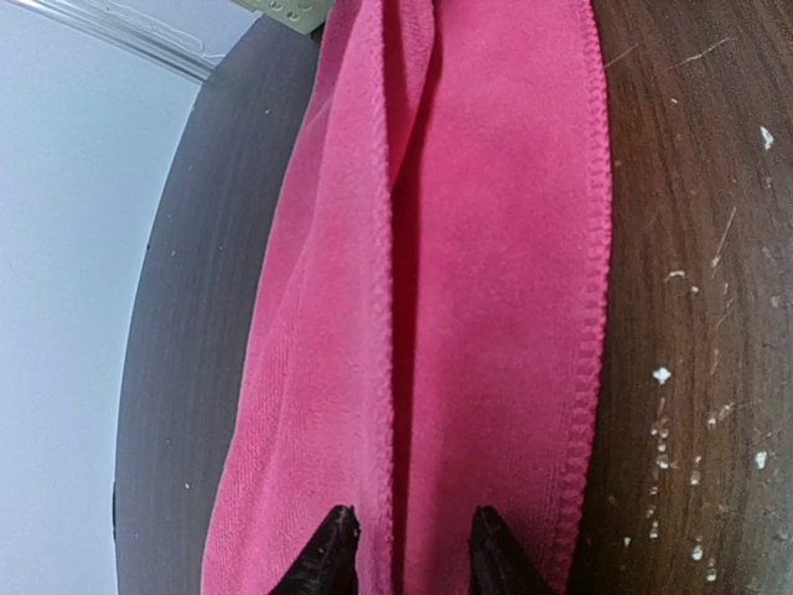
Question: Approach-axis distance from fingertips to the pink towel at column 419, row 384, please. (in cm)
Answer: 3.3 centimetres more.

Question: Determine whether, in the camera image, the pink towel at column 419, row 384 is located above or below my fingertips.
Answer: The pink towel at column 419, row 384 appears above the fingertips in the camera image.

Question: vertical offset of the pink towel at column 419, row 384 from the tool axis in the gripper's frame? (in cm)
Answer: Move the gripper 2.1 centimetres up.

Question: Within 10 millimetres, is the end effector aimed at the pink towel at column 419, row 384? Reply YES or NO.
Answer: NO

